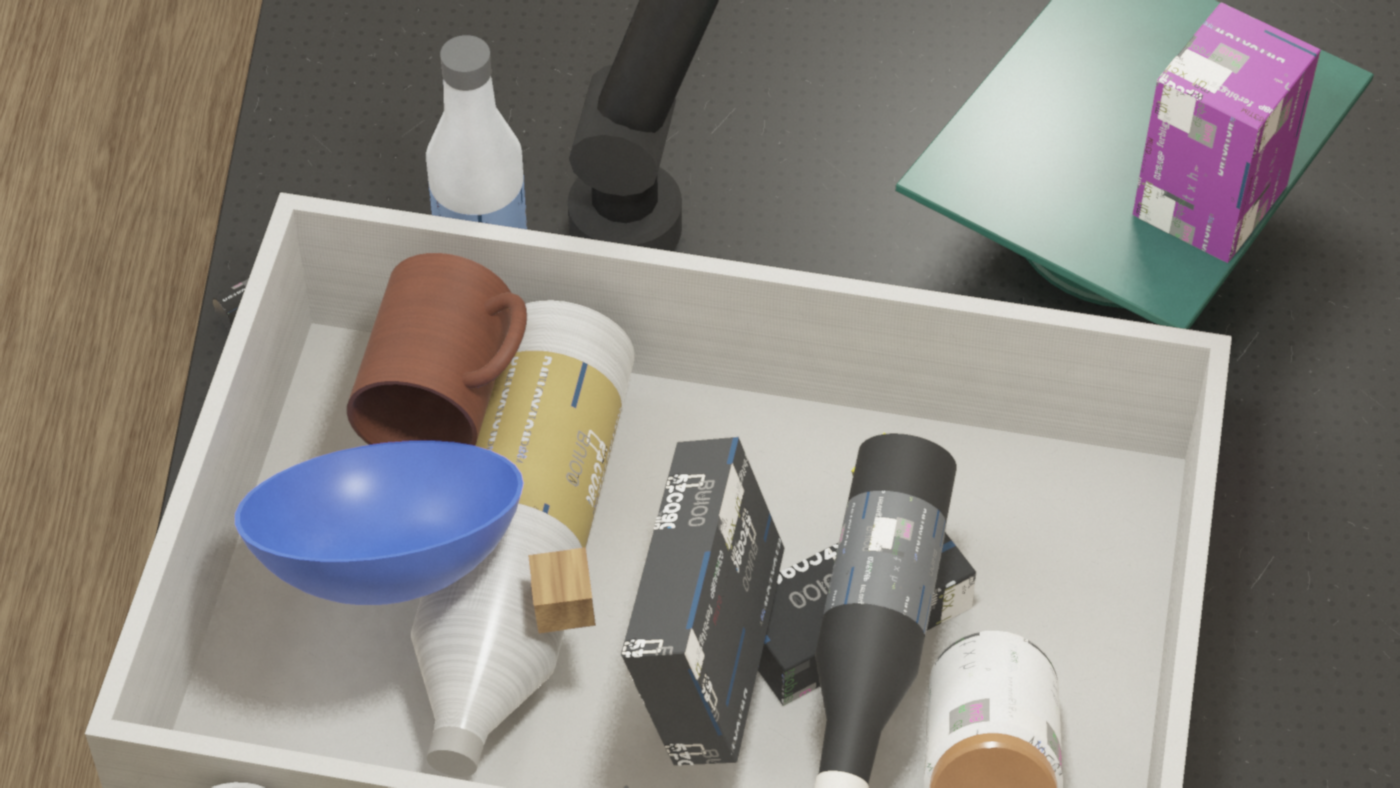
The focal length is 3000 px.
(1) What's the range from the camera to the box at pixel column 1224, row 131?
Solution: ~181 centimeters
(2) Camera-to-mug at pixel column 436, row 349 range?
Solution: ~180 centimeters
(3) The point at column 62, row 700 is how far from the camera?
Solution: ~267 centimeters
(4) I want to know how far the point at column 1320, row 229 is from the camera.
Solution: ~204 centimeters
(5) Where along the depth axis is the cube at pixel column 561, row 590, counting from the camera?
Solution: ~172 centimeters
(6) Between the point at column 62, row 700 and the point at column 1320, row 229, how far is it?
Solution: ~123 centimeters
